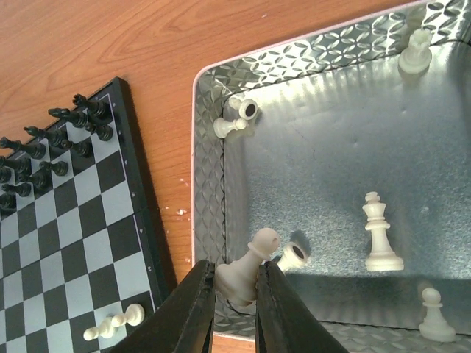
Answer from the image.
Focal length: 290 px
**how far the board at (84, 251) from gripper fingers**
22.0 centimetres

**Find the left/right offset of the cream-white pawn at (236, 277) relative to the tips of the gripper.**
left 0.1 centimetres

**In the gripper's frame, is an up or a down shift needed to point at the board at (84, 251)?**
down

